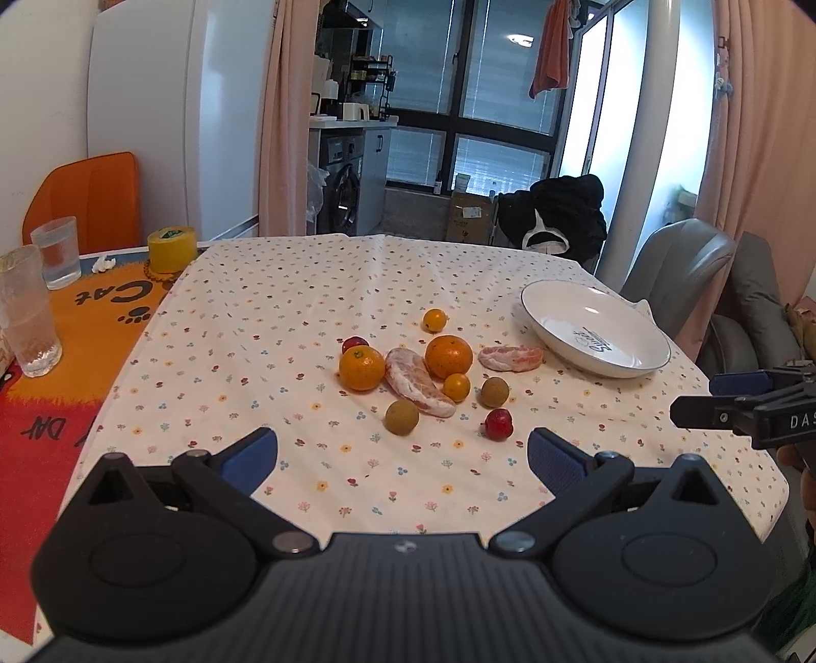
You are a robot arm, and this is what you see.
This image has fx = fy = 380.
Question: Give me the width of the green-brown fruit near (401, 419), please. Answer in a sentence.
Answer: Width-wise, the green-brown fruit near (401, 419) comes in at 25mm.

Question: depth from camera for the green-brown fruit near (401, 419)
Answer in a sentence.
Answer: The green-brown fruit near (401, 419) is at a depth of 282mm.

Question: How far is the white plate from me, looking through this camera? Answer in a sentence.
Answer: Looking through the camera, the white plate is about 477mm away.

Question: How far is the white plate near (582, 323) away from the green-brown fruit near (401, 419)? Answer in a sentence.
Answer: The direct distance between the white plate near (582, 323) and the green-brown fruit near (401, 419) works out to 323mm.

